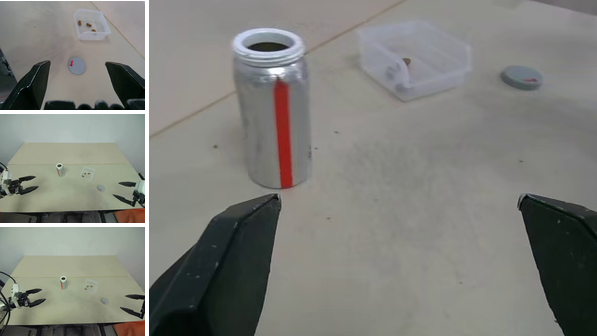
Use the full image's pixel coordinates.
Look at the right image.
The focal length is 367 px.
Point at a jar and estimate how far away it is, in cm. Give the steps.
Location: (273, 106)
Edge pixels: (266, 27), (279, 188)
Apparent size = √((279 - 266)² + (188 - 27)²) = 162 px
True size ≈ 11.6 cm
Depth = focal length × true size / apparent size = 367 × 11.6 / 162 = 26.3 cm
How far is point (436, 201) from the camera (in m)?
0.295
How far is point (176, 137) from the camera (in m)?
0.325
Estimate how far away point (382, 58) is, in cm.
39.2
